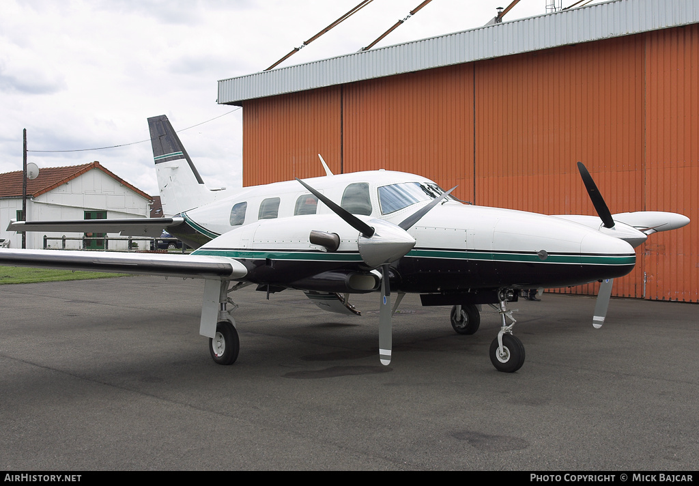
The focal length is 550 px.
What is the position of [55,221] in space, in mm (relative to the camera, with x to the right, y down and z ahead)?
(-5282, -387, 9953)

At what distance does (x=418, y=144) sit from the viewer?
60.4 feet

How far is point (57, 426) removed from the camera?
4.80 metres

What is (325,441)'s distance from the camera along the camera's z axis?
4.37 metres

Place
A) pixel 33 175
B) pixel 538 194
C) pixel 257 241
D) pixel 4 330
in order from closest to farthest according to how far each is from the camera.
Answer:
pixel 257 241, pixel 4 330, pixel 538 194, pixel 33 175

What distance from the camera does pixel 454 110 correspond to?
17.7 metres

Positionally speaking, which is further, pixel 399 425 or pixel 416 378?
pixel 416 378

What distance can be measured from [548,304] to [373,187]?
26.0ft

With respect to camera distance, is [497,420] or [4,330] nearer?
[497,420]

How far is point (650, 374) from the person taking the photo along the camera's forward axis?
6508 millimetres

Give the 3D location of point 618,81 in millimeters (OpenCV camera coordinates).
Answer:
(7288, -4380, 15023)

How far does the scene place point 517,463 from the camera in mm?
3906

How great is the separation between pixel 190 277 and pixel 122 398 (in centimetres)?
178

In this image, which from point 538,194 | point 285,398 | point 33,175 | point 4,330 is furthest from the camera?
point 33,175

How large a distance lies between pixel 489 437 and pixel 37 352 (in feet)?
21.8

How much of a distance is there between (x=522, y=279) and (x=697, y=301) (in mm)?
9652

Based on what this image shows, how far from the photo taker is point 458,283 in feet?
22.9

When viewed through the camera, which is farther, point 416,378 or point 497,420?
point 416,378

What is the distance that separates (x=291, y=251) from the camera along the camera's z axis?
276 inches

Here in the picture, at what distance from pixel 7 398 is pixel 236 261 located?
9.52ft

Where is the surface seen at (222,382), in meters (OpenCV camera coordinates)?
(-1.47, 1.62, 6.41)

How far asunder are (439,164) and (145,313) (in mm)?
10268

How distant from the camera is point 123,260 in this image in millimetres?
6477
